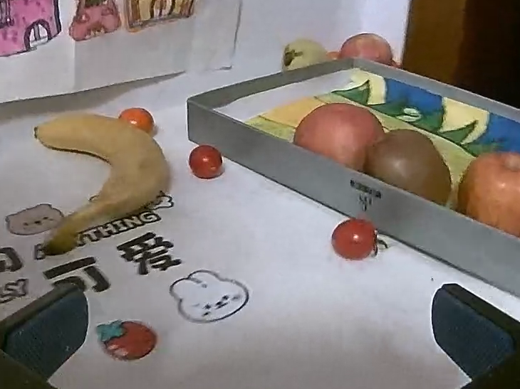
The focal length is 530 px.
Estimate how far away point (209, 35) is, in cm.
53.7
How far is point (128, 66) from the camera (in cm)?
48.2
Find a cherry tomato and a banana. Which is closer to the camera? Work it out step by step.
Cherry tomato: at (354, 240), depth ≈ 31.4 cm
Banana: at (140, 173), depth ≈ 35.0 cm
Compare the depths: 31.4 < 35.0
Closer: cherry tomato
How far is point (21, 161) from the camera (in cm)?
39.9
